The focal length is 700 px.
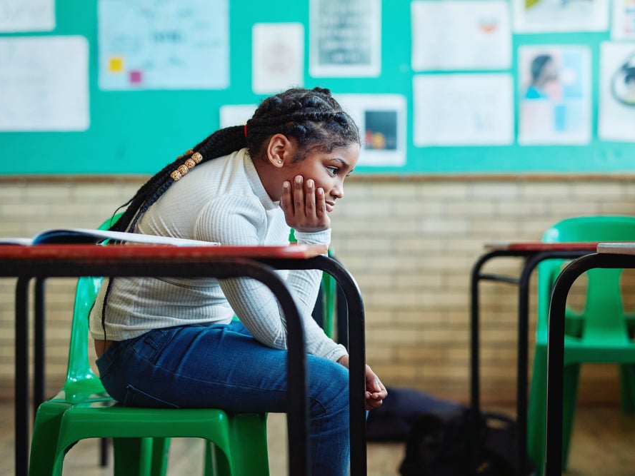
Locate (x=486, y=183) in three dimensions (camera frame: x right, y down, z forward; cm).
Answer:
(73, -24, 305)

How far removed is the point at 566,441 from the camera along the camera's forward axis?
2272 mm

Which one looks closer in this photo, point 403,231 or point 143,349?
point 143,349

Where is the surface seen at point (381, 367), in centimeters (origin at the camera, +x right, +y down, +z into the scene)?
(28, 57, 311)

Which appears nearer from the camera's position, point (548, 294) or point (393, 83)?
point (548, 294)

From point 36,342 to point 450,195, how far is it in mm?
2212

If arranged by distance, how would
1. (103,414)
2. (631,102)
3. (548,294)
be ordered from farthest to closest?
1. (631,102)
2. (548,294)
3. (103,414)

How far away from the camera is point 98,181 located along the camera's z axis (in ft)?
10.3

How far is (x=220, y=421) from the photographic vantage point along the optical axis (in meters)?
1.13

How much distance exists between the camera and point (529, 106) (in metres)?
3.00

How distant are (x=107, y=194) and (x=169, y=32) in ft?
2.52

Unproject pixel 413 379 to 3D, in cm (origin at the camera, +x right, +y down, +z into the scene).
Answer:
(43, 63, 312)

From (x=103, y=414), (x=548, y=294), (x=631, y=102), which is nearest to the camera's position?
(x=103, y=414)

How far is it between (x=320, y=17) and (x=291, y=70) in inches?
10.2

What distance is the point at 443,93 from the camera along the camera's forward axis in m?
3.03

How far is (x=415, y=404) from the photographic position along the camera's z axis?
2708 mm

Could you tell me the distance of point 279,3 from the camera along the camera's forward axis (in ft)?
10.0

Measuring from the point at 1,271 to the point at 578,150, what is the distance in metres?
2.66

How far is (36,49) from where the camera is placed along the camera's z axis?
313 centimetres

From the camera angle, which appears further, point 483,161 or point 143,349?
point 483,161

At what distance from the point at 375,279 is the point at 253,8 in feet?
4.28

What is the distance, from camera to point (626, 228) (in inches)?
97.5

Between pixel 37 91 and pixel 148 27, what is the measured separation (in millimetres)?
577
